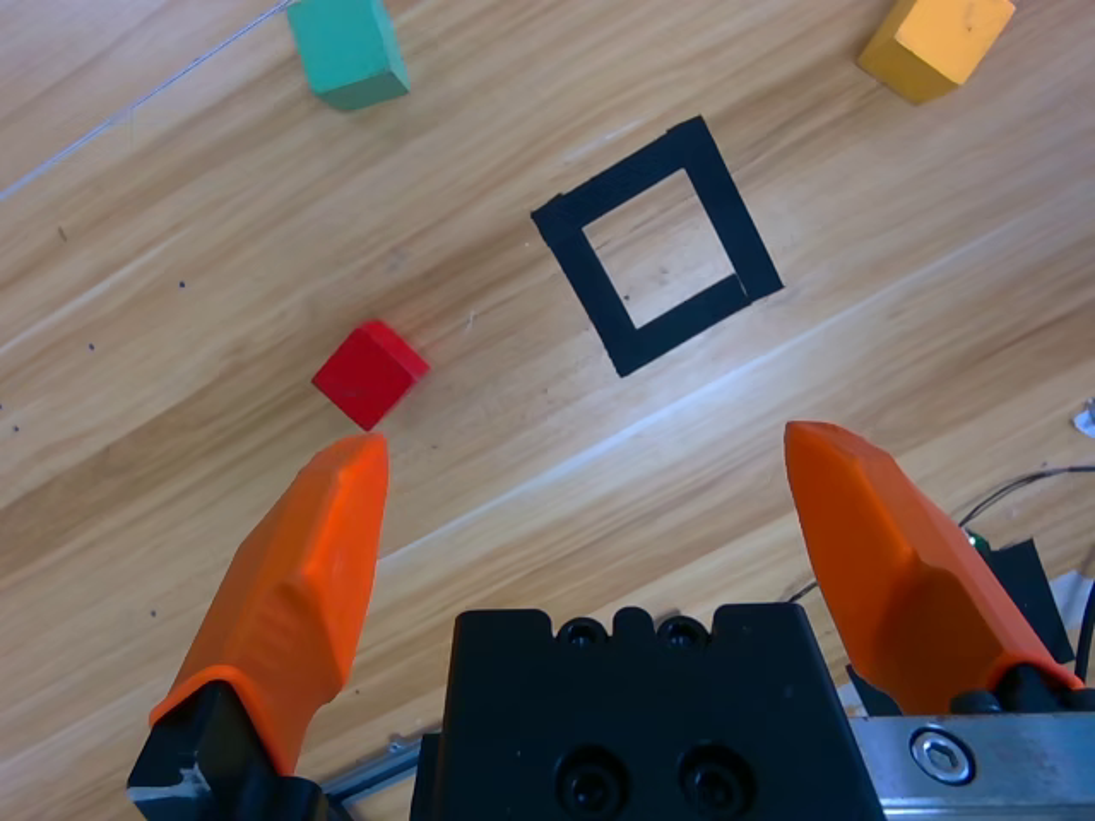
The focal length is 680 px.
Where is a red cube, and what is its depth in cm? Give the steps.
Location: (373, 366)
Edge pixels: (337, 406), (401, 340)
Apparent size = √((401 − 337)² + (406 − 340)²) = 92 px
True size ≈ 4.8 cm
Depth = focal length × true size ÷ apparent size = 680 × 4.8 ÷ 92 = 35.5 cm
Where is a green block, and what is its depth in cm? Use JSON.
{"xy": [348, 47], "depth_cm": 30.8}
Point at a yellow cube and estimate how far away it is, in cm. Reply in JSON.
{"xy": [929, 43], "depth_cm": 30.5}
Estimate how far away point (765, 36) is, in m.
0.341
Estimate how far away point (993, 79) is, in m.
0.342
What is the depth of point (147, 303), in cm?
37.7
